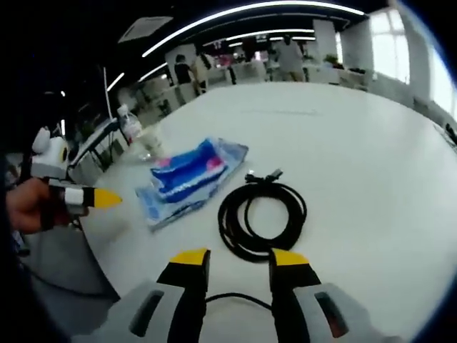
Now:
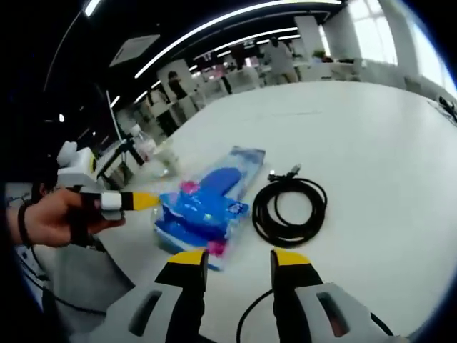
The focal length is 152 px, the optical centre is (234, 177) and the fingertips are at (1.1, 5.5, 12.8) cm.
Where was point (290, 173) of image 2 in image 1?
[270, 176]
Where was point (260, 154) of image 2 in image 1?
[243, 150]
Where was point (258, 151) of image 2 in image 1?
[241, 147]
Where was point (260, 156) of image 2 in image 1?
[242, 152]
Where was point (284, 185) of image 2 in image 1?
[261, 189]
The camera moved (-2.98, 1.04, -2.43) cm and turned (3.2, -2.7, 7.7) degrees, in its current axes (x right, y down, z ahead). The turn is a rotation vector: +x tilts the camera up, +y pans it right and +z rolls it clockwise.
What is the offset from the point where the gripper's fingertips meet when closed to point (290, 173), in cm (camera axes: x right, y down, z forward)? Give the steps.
In image 1: (270, 176)
Lens distortion: too large to triangulate
Depth ~ 23.2 cm
Right of the camera ~ 8.9 cm
Down from the camera ~ -0.7 cm
Offset = (right, down, depth) - fingertips = (8.9, -0.7, 23.2) - (1.1, 5.5, 12.8) = (7.8, -6.2, 10.4) cm
Would closing now pinch that exact spot? no
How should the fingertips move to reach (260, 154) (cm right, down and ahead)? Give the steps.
In image 1: (243, 150)
Lens distortion: too large to triangulate
Depth ~ 29.4 cm
Right of the camera ~ 5.2 cm
Down from the camera ~ -4.5 cm
Offset = (right, down, depth) - fingertips = (5.2, -4.5, 29.4) - (1.1, 5.5, 12.8) = (4.1, -10.0, 16.6) cm
Would closing now pinch that exact spot? no
